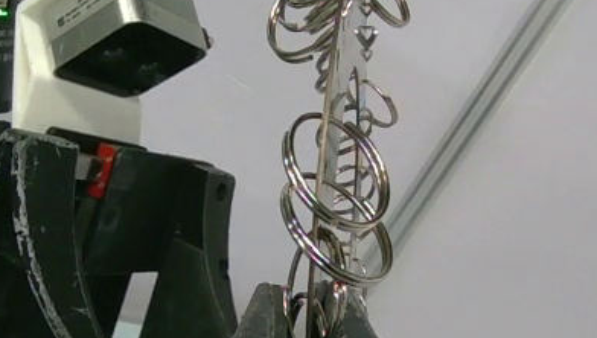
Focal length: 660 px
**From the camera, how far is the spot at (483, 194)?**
88.3 cm

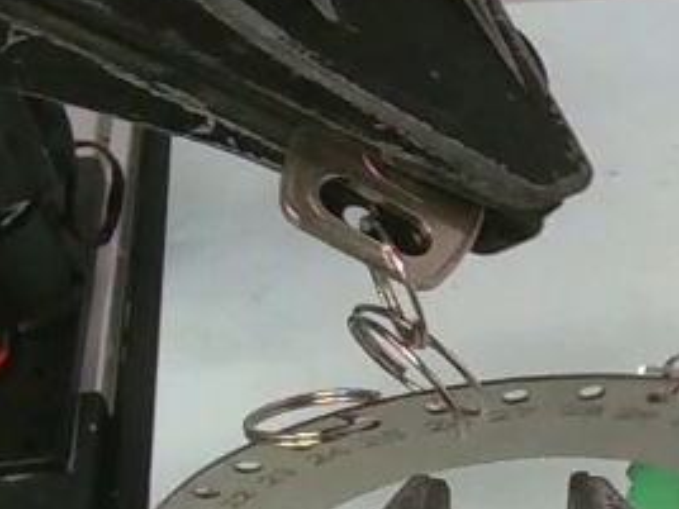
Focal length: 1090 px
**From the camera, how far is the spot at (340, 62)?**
13.0 cm

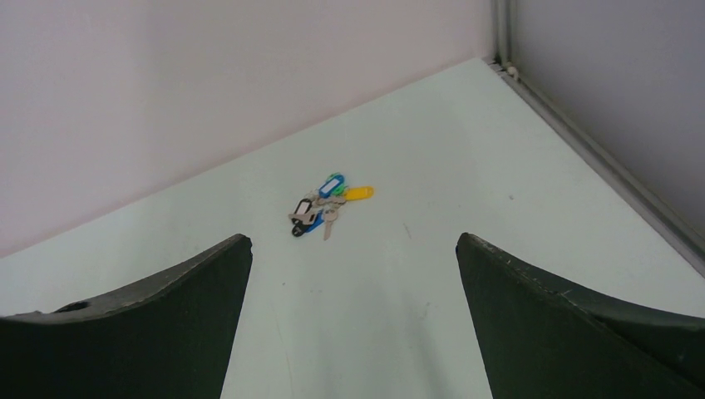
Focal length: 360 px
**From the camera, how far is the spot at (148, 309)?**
7.5 cm

